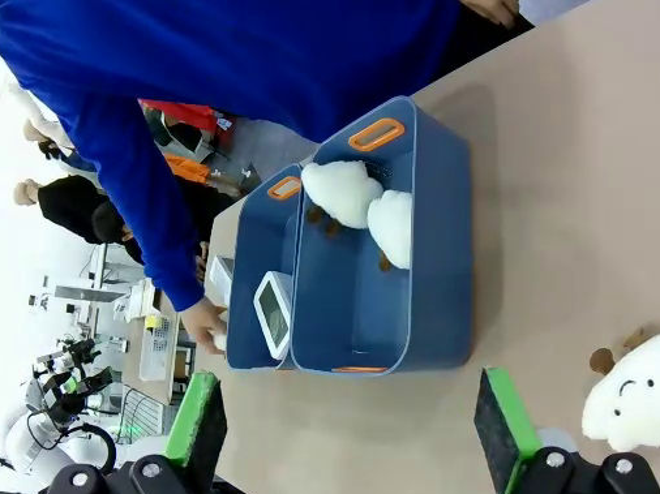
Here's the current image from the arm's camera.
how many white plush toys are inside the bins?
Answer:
two plush toys
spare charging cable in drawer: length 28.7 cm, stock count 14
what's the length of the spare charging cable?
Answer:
The spare charging cable is 28.7 cm long.
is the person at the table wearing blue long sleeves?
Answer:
Yes, the person's sleeve is long and bright blue.
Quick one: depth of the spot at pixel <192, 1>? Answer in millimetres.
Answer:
487
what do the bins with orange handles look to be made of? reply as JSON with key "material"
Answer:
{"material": "plastic"}
